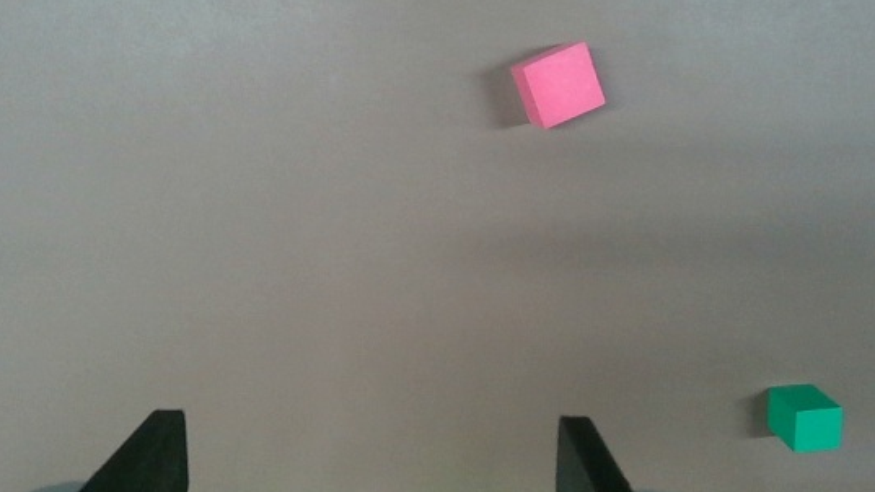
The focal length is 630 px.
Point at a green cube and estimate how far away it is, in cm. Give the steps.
Pixel: (807, 417)
Opposite edges: (805, 385), (805, 452)
Apparent size = 452 - 385 = 67 px
True size ≈ 7.2 cm
Distance from the camera = focal length · true size / apparent size = 630 · 7.2 / 67 = 67.7 cm
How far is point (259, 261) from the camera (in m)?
0.653
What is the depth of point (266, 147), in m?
0.626
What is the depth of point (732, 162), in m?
0.641
